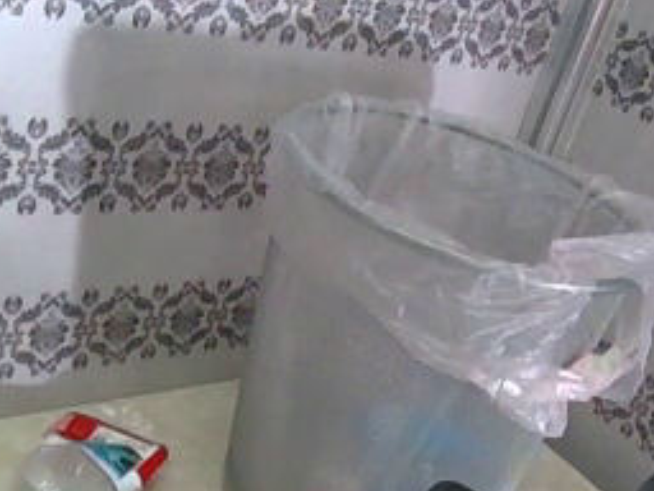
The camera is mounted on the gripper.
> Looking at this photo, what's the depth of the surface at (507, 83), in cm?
93 cm
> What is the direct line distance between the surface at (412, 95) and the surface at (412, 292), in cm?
34 cm
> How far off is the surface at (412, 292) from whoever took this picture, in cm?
56 cm
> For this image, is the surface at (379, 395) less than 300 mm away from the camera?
no
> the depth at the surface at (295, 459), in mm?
669 mm
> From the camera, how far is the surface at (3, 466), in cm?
72 cm
